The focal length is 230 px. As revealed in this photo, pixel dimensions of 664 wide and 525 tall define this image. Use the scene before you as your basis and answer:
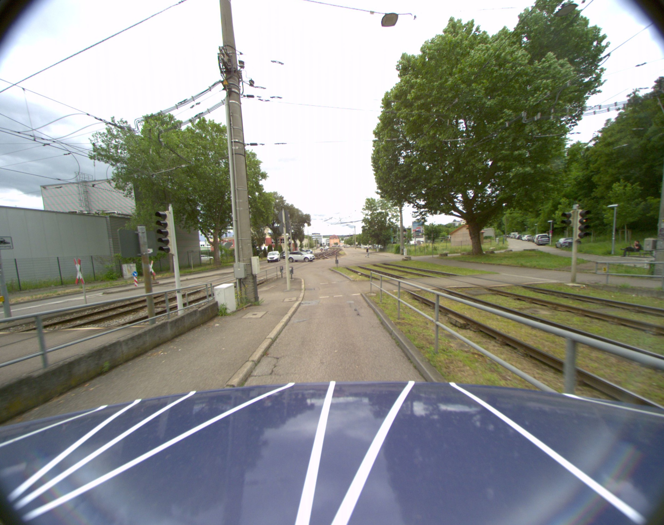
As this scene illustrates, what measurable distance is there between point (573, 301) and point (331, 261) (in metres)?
27.8

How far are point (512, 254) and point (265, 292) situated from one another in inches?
1010

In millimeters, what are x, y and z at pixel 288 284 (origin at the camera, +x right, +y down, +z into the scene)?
(-2798, 1195, 14487)

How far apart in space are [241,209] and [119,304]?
33.1ft

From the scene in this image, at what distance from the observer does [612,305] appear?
22.8 feet

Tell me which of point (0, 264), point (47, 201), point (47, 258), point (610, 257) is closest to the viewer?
point (610, 257)

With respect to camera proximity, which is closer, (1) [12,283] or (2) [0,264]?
(1) [12,283]

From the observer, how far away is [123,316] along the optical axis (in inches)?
404

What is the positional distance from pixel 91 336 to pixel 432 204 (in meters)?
25.5

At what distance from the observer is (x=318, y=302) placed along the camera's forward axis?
30.7ft

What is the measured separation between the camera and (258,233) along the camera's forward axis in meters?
50.3

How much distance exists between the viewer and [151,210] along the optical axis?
85.5 feet

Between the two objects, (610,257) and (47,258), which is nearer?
(610,257)

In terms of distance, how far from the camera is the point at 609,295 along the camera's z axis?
8200 mm

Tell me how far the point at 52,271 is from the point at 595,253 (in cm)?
4987

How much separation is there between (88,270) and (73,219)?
17.8 ft

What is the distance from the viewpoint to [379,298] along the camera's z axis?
910 cm

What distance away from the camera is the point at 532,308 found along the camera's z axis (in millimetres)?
7477

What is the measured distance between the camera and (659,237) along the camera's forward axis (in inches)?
354

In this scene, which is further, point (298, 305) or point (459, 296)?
point (459, 296)

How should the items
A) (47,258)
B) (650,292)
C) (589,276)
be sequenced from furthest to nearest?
1. (47,258)
2. (589,276)
3. (650,292)

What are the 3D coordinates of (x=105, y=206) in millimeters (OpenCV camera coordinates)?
(-30354, -7809, 31051)

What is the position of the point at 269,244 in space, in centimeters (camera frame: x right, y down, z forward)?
(-2172, -715, 7987)
